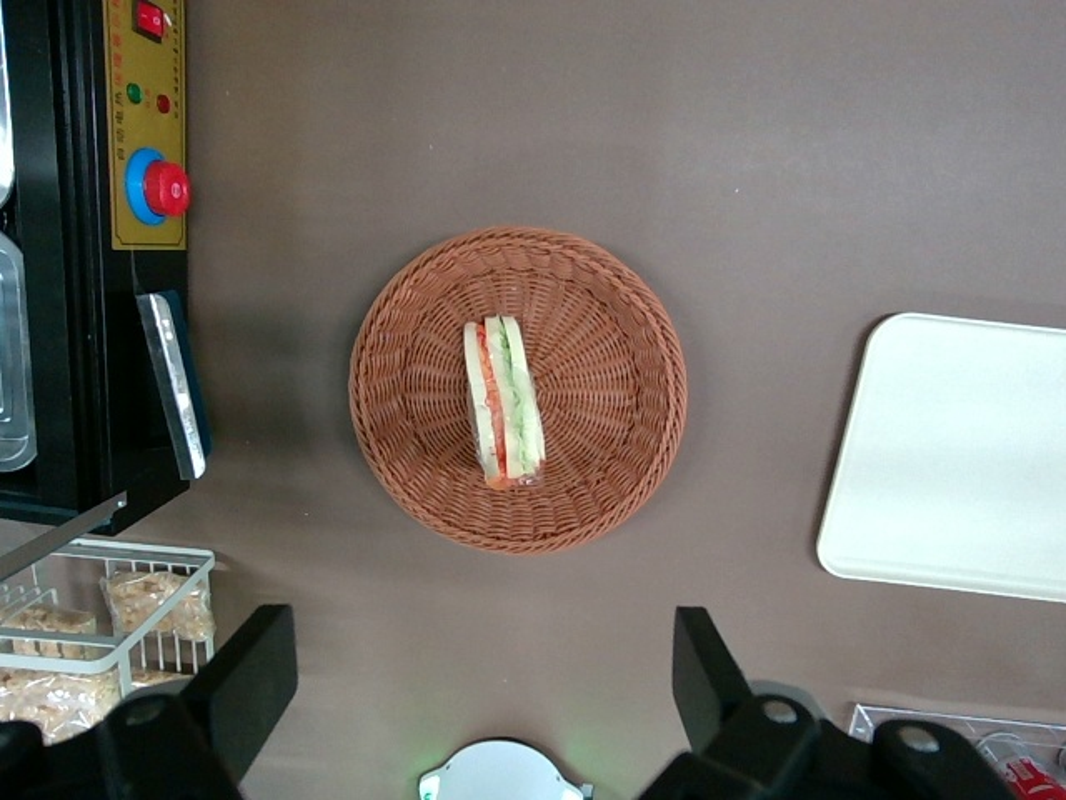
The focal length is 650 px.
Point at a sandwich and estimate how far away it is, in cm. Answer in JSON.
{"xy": [508, 434], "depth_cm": 51.3}
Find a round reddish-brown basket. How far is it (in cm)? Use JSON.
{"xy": [597, 332], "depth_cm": 58.0}
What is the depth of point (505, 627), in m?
0.69
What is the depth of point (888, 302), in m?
0.57
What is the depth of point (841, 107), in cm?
53.3
